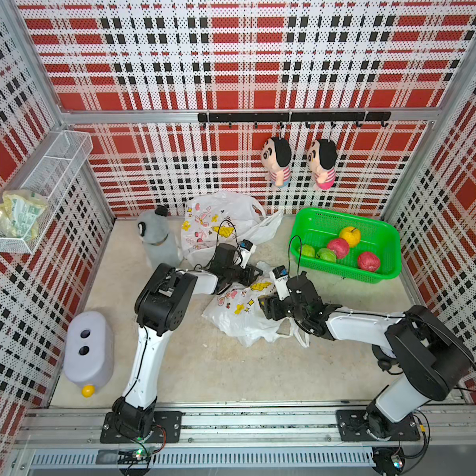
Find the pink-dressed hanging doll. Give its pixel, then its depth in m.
(322, 156), 0.940 m
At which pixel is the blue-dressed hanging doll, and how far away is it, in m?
(276, 153), 0.925 m
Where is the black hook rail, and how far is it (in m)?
(357, 118), 0.895 m
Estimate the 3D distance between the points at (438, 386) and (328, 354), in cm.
44.8
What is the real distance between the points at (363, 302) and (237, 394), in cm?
51.1
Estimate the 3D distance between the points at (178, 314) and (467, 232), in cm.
84.7
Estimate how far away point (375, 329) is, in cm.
53.7
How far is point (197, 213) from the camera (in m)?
1.146
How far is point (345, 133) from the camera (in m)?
0.986
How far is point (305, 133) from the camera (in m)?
0.989
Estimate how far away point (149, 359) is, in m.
0.618
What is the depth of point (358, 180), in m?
1.149
